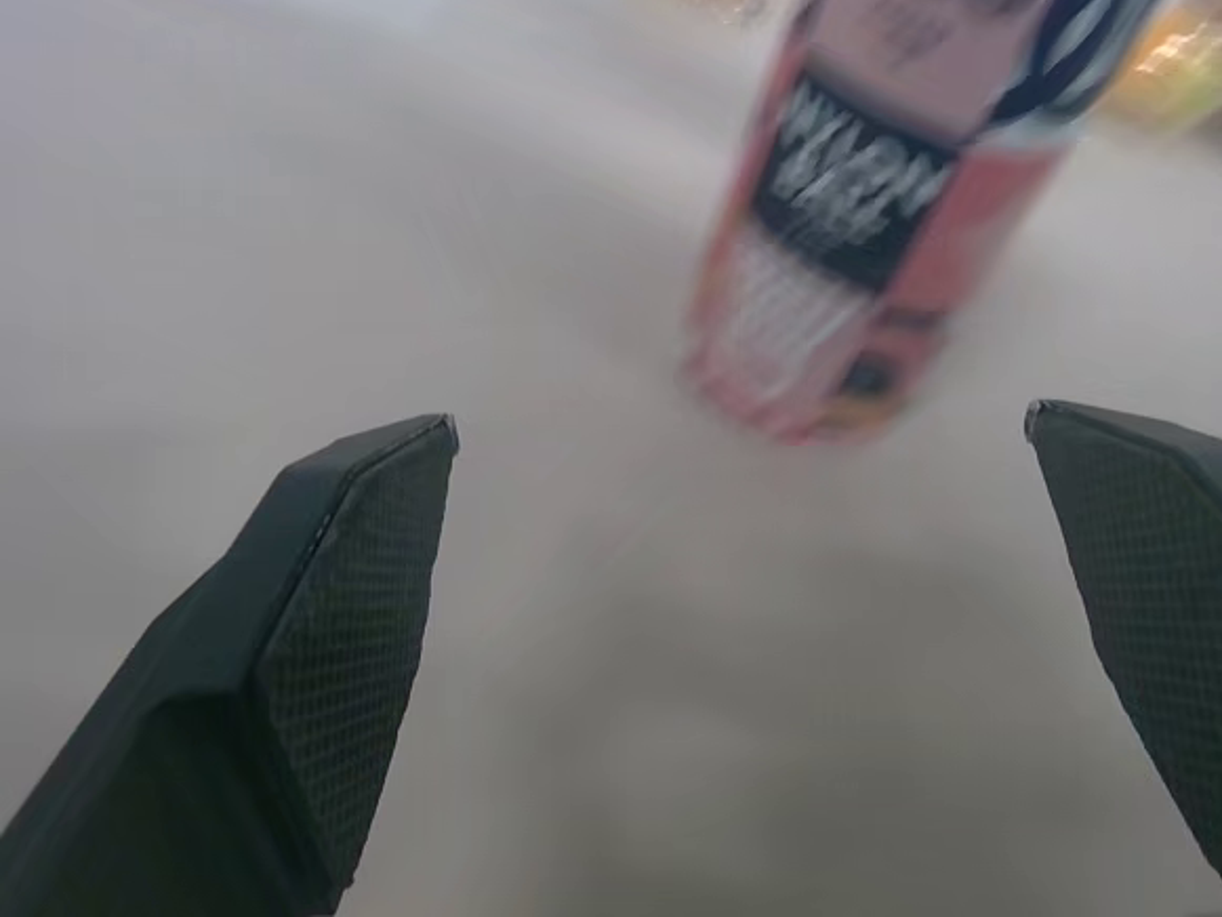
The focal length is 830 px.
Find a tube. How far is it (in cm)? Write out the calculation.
Position in the image: (901, 139)
Opposite edges: (786, 28), (1033, 196)
Span in pixels = sqrt((1033 - 786)^2 + (196 - 28)^2) = 299 px
True span: about 6.2 cm
Distance from the camera = focal length * true span / span in pixels = 830 * 6.2 / 299 = 17.2 cm
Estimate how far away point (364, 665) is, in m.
0.073
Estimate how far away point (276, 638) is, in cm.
6.1
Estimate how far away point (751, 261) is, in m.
0.192
